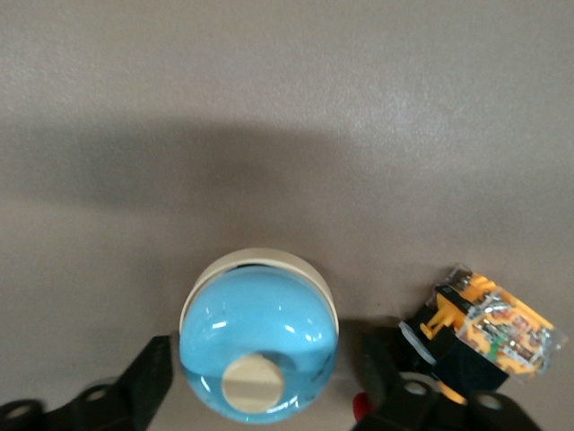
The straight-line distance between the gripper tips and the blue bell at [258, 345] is 6.3 cm.
